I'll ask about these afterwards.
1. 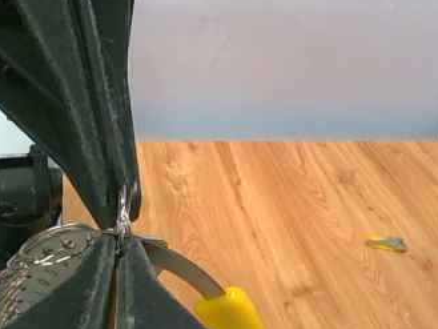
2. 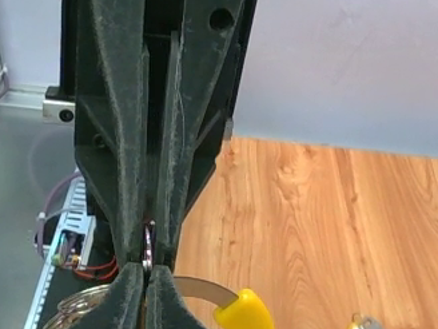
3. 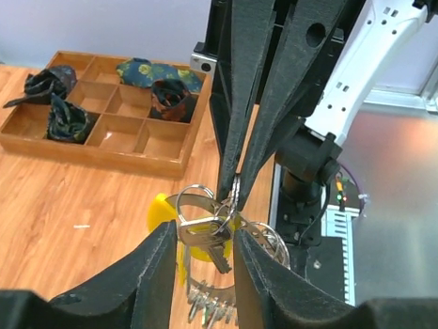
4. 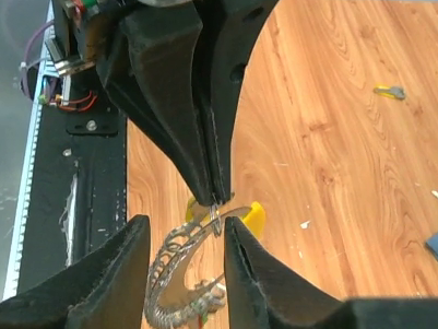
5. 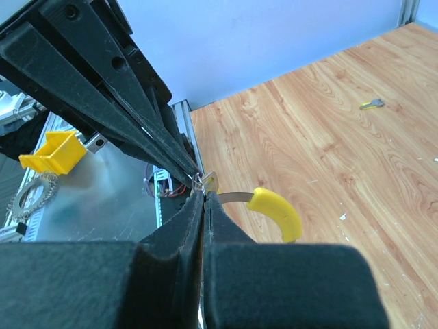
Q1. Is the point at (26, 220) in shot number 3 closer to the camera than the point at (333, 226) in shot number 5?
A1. no

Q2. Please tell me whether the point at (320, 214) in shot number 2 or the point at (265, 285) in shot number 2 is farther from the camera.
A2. the point at (320, 214) in shot number 2

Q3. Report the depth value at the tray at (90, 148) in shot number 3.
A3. 627 millimetres

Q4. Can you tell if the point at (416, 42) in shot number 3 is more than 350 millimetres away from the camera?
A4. yes

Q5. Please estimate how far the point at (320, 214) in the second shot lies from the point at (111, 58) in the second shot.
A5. 584 millimetres

